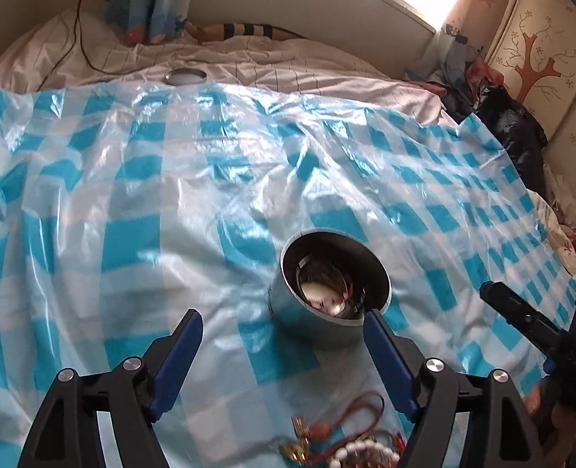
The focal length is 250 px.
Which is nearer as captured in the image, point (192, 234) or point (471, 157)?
point (192, 234)

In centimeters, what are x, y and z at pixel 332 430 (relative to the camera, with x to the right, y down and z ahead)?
(3.6, 15.2, 15.2)

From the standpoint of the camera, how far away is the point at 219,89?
45.0 centimetres

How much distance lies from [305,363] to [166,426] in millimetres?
119

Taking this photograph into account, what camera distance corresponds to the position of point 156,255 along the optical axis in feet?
0.625

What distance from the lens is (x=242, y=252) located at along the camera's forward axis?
0.773ft

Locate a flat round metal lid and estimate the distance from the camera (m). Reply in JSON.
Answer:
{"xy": [185, 76], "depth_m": 0.474}

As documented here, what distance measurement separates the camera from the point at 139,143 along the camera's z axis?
29.4 cm

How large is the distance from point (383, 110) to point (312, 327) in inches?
22.79

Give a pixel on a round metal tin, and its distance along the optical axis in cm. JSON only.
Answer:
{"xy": [335, 284], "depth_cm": 23.6}

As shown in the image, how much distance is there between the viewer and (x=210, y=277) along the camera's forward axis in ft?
0.669

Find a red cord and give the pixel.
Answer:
(349,415)

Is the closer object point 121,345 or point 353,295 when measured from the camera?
point 121,345

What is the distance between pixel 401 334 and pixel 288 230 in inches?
6.36

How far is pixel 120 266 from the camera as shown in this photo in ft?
0.568

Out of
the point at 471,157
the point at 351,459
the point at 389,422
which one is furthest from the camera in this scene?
the point at 471,157

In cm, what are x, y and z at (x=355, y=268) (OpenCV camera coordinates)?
(6.5, 3.3, 23.8)

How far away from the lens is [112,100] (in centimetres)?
33.7

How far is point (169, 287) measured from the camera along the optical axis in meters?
0.179

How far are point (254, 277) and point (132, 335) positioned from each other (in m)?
0.117
